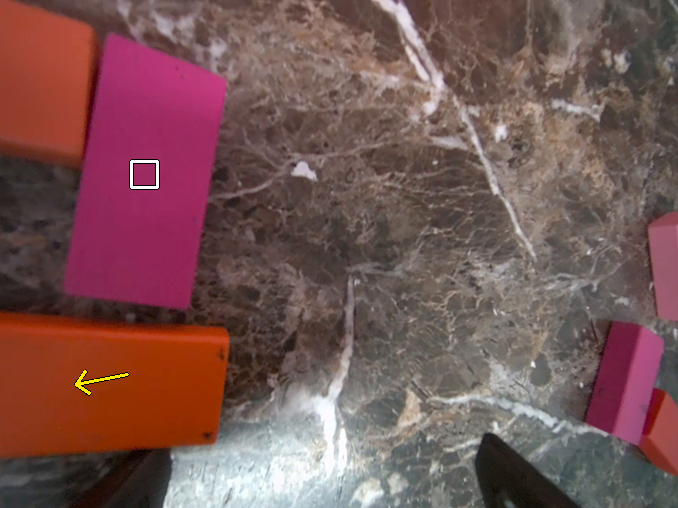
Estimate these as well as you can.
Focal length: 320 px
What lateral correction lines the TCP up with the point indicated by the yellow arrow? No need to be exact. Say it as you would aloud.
Six centimetres to the left.

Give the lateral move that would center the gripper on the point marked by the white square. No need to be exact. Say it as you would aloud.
Four centimetres to the left.

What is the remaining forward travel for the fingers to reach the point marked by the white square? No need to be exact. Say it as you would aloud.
Two centimetres.

